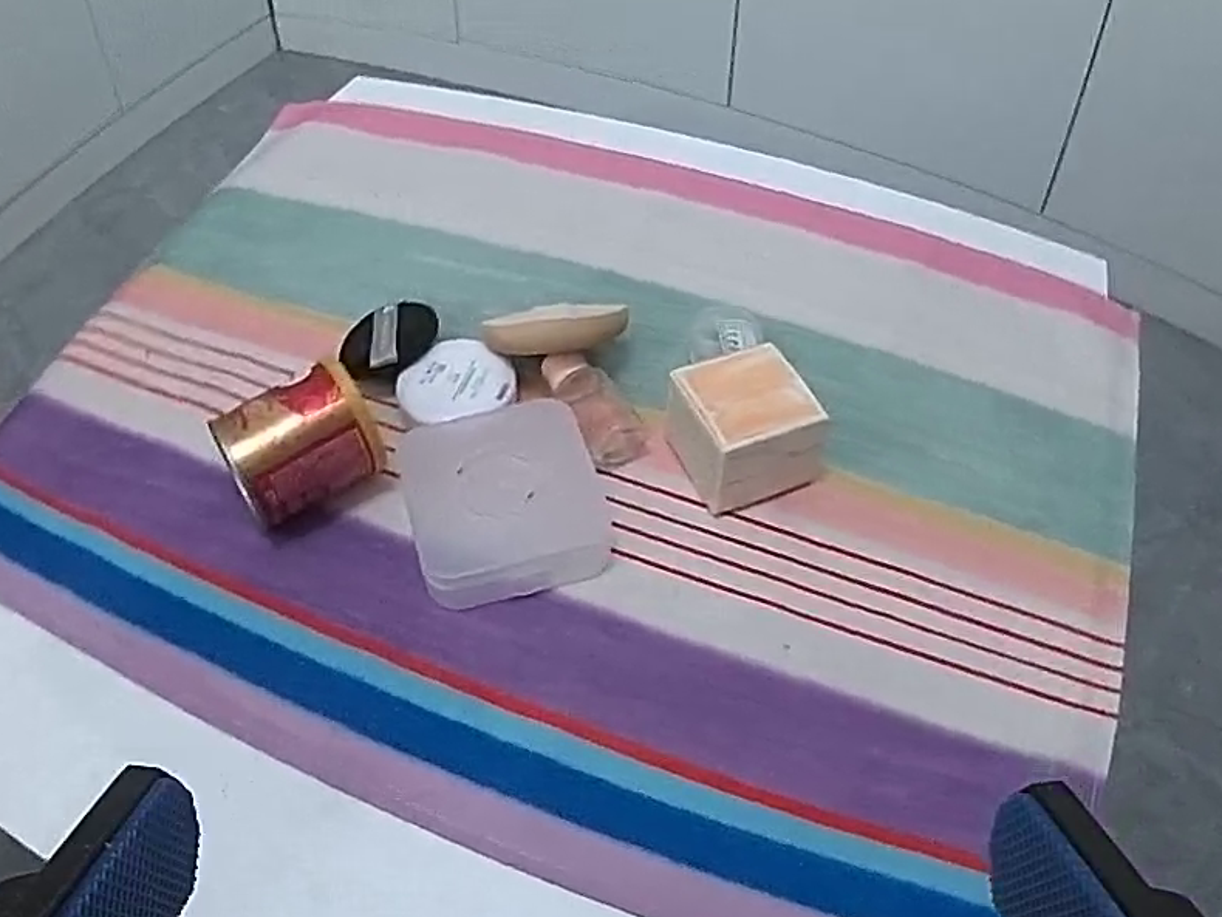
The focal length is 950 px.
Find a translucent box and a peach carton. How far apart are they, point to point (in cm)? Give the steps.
Translucent box: at (511, 501), depth: about 38.4 cm
Peach carton: at (747, 427), depth: about 38.2 cm
Difference across the image: about 10.0 cm
Depth difference = 38.4 - 38.2 = 0.2 cm
Straight-line distance = sqrt(difference across the image^2 + depth difference^2) = sqrt(10.0^2 + 0.2^2) = 10.0 cm
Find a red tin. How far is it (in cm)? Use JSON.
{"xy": [294, 443], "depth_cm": 37.5}
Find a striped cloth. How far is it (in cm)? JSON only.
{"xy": [740, 710], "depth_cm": 35.7}
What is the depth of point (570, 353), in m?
0.44
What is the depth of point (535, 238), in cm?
52.1
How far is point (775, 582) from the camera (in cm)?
39.1
